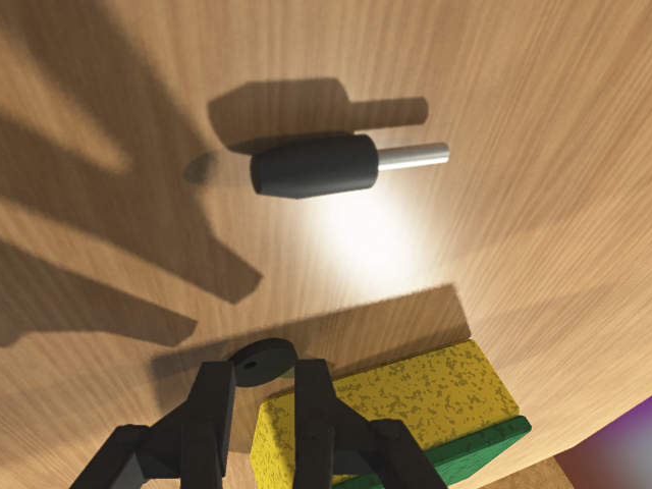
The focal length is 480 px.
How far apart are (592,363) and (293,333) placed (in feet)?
0.92

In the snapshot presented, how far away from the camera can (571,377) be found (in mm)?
350

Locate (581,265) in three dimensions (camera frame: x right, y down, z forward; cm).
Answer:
(9.6, 0.8, 18.9)

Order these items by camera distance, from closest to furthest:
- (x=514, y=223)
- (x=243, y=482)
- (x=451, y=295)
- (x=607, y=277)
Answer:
(x=514, y=223)
(x=451, y=295)
(x=607, y=277)
(x=243, y=482)

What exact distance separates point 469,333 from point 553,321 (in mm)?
57

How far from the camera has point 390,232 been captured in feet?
0.40

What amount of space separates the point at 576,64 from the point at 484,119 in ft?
0.07

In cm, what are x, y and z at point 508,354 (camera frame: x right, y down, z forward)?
(8.9, 5.4, 24.4)

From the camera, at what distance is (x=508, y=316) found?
0.20 m

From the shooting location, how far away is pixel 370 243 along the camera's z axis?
0.12 meters

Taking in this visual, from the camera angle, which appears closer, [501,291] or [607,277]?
[501,291]

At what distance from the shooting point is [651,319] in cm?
30.5

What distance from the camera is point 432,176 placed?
0.11 m

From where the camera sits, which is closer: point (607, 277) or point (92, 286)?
point (92, 286)

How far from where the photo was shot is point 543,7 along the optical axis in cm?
8.6

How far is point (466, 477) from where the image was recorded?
8.56 inches
